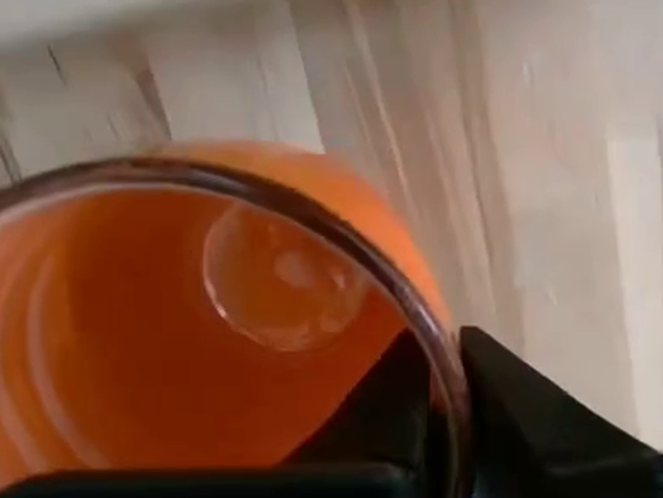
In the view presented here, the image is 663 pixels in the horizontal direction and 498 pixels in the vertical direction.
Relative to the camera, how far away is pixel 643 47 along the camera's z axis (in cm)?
16.1

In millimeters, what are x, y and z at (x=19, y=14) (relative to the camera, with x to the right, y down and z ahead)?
(-67, -51, 128)

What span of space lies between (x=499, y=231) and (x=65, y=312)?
125 millimetres

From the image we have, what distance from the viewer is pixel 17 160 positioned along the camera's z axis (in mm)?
180

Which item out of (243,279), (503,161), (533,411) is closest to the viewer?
(533,411)

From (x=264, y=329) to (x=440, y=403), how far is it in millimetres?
80

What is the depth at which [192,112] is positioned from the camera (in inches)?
6.84

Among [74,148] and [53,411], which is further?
[74,148]

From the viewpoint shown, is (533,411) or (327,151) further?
(327,151)

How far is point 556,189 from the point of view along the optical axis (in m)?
0.173

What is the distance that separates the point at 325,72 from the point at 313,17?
0.052 feet

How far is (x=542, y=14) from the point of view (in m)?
0.161

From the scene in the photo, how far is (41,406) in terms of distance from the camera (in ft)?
0.380

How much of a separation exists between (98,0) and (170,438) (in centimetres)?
9.7

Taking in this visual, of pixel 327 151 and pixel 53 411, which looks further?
pixel 327 151

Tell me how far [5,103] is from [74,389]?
0.331ft

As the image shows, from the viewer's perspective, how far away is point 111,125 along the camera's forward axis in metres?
0.176

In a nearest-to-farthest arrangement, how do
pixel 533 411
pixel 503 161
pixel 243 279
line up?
1. pixel 533 411
2. pixel 243 279
3. pixel 503 161

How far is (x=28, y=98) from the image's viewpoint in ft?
0.576

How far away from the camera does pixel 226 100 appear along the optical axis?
0.172m

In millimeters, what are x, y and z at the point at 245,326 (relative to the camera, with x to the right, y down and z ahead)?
(-22, 21, 151)

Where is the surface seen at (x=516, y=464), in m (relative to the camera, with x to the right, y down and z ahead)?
(0.022, 0.026, 0.063)

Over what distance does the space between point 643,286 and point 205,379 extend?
0.144 m
